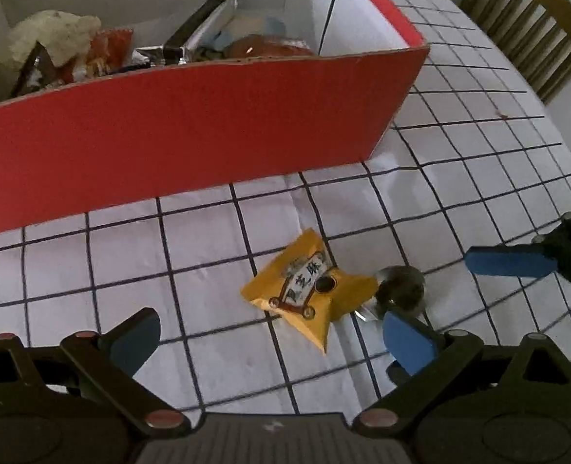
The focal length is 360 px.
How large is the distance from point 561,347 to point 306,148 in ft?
0.807

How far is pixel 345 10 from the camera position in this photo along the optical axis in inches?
8.44

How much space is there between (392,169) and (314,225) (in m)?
0.076

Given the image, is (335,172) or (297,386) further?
(335,172)

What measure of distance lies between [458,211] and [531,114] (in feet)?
0.657

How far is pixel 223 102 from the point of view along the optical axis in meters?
0.147

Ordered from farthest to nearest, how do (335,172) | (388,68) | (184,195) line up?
(335,172), (184,195), (388,68)

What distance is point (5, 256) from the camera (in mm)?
179

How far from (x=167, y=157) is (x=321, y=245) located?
0.320ft

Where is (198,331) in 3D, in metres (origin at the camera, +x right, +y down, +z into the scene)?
(-0.046, 0.053, 0.185)

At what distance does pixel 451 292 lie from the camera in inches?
8.55

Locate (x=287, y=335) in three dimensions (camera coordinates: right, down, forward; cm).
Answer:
(0.1, 5.6, 19.2)

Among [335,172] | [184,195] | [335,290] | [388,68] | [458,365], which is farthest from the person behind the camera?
[335,172]

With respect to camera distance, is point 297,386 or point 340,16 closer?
point 297,386

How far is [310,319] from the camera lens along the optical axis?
0.174 metres

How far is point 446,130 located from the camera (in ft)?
0.917

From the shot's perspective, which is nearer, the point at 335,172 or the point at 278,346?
the point at 278,346

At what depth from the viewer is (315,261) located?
0.623 ft

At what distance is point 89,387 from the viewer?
0.231 feet

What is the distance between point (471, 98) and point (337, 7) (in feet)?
0.563

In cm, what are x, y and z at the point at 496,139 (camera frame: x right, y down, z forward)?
(19.6, -8.4, 28.9)

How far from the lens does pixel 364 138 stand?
217 millimetres

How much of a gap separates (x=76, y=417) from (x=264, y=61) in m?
0.130
